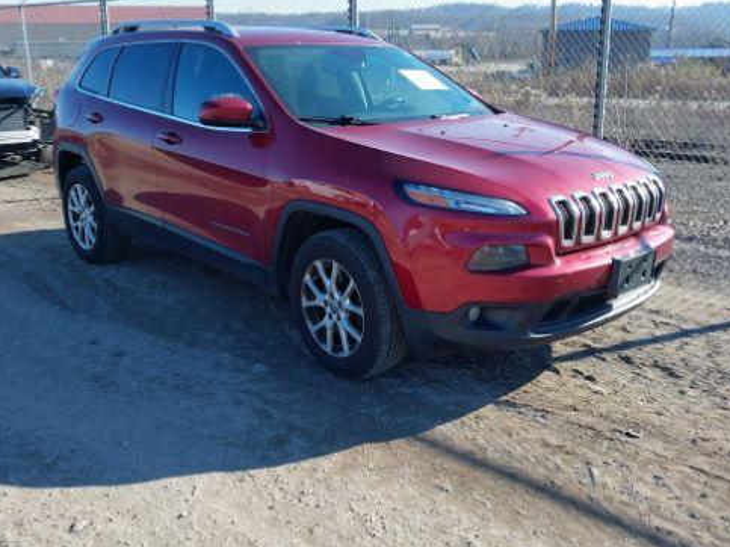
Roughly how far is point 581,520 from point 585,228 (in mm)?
1339

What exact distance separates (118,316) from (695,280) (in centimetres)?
410

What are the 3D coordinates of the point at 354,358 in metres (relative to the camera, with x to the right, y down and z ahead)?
(-0.05, 0.44, 4.02)

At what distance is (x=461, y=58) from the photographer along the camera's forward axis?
11329mm

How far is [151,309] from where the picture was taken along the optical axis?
17.5ft

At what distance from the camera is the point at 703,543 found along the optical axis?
2873 mm

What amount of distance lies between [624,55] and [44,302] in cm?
855

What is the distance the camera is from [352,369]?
406cm

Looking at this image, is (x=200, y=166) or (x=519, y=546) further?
(x=200, y=166)

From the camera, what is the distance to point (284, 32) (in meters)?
5.15

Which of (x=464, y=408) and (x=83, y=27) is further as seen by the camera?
(x=83, y=27)

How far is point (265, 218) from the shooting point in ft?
14.4

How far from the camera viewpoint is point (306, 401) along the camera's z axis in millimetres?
3950

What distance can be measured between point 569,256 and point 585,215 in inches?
8.5

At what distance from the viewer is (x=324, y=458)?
3440 mm

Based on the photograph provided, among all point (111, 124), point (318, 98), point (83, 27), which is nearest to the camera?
point (318, 98)

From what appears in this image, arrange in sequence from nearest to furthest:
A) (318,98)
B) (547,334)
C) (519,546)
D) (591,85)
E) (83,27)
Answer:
(519,546) → (547,334) → (318,98) → (591,85) → (83,27)

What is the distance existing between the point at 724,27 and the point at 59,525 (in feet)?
27.8

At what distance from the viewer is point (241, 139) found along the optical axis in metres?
4.50

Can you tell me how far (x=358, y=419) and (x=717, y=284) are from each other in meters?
3.22

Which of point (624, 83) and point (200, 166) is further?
point (624, 83)

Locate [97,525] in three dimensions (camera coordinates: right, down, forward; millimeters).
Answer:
(-1018, 958, 2993)

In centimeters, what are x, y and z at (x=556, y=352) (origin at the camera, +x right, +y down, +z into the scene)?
(110, 46, 451)
